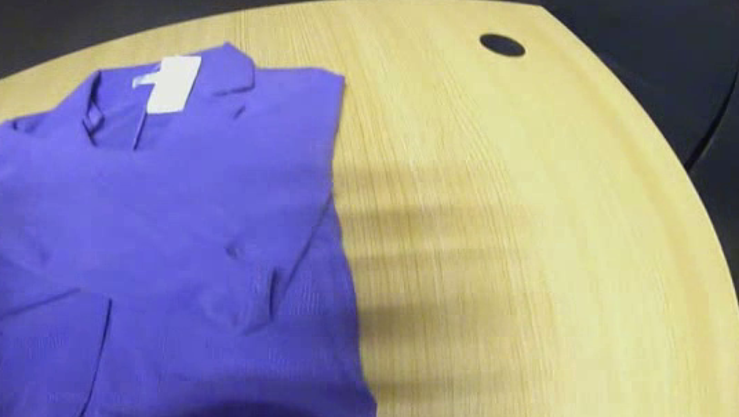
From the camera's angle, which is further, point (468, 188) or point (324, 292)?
point (468, 188)

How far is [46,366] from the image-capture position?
21.9cm

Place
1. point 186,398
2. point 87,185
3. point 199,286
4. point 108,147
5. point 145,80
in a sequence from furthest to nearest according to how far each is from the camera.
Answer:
point 145,80, point 108,147, point 87,185, point 199,286, point 186,398

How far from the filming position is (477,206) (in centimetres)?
33.1

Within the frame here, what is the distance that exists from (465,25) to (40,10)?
54.3 centimetres

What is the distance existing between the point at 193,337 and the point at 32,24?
0.550 metres

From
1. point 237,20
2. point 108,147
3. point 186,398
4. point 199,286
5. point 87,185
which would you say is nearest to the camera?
point 186,398

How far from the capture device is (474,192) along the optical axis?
340 mm

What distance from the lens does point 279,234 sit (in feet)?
0.957

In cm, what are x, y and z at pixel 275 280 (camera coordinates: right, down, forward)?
(-5.9, 5.2, 27.0)

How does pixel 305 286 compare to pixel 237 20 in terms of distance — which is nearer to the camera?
pixel 305 286

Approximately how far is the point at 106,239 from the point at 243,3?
0.428 m

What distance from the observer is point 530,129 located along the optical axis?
1.295 feet

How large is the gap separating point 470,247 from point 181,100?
1.048 feet

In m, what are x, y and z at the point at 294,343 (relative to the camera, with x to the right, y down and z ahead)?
(-0.042, 0.090, 0.250)

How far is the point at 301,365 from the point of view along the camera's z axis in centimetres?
24.2

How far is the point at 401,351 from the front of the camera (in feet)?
0.844

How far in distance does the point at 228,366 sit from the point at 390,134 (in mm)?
248

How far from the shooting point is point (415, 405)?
9.31 inches

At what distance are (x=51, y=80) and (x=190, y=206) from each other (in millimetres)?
400

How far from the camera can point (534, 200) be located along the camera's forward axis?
0.338 meters

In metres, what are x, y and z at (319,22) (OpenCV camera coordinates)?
(-0.038, -0.263, 0.516)
